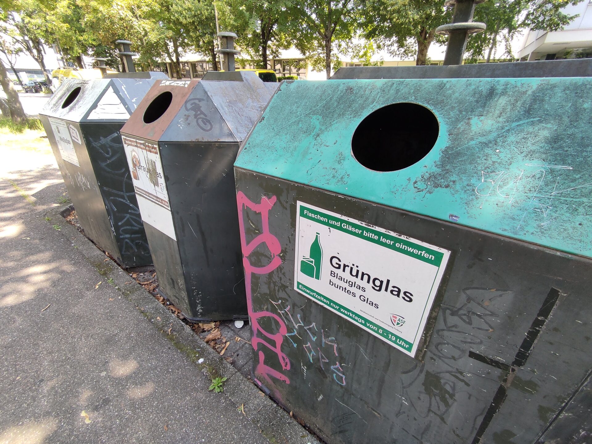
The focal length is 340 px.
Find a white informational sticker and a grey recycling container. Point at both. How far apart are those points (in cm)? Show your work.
White informational sticker: pixel (367, 275), depth ≈ 102.6 cm
Grey recycling container: pixel (194, 186), depth ≈ 172.3 cm
Difference in the image plane ≈ 80.2 cm
Depth difference = 172.3 − 102.6 = 69.7 cm
Distance = √(difference in the image plane² + depth difference²) = √(80.2² + 69.7²) = 106.3 cm
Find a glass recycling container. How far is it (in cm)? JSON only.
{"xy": [99, 159], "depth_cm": 232.3}
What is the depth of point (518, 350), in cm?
85.1
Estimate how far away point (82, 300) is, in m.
2.35
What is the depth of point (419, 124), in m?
1.41
